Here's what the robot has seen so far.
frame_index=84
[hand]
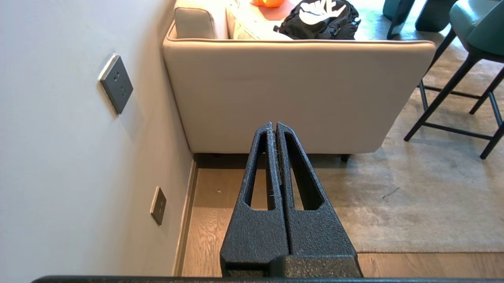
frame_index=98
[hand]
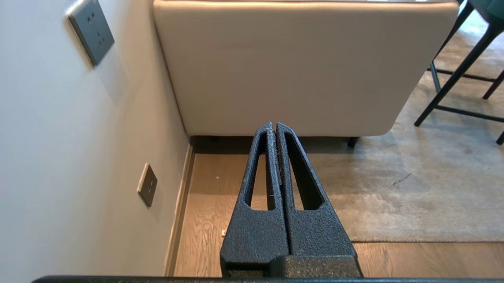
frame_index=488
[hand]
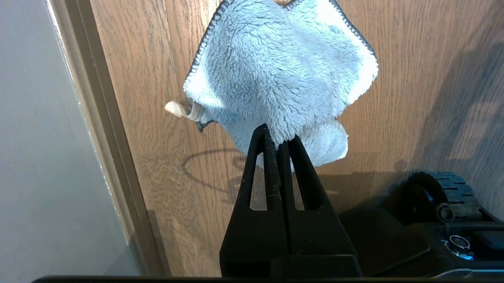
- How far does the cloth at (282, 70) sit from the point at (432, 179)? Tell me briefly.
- Approximately 0.455 m.
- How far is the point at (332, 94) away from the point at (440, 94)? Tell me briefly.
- ~0.432 m
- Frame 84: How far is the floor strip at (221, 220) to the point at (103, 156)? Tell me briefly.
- Close to 0.726 m.
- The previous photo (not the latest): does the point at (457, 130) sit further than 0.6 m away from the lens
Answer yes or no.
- yes
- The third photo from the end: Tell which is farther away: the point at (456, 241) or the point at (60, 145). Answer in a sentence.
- The point at (456, 241) is the more distant one.
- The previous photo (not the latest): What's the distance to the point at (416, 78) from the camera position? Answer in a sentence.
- It's 0.844 m away.
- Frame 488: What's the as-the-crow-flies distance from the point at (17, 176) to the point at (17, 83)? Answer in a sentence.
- It comes to 0.106 m.
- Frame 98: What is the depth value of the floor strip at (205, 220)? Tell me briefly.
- 0.984 m from the camera.
